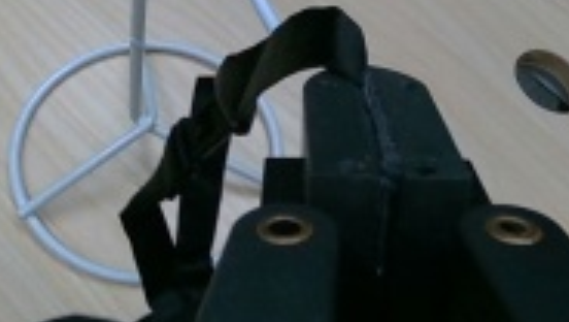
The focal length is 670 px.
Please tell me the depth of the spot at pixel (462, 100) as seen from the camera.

Approximately 403 mm.

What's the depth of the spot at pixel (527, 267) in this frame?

Approximately 68 mm.

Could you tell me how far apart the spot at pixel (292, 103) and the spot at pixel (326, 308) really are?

Approximately 318 mm.

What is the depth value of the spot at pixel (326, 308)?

Approximately 64 mm.

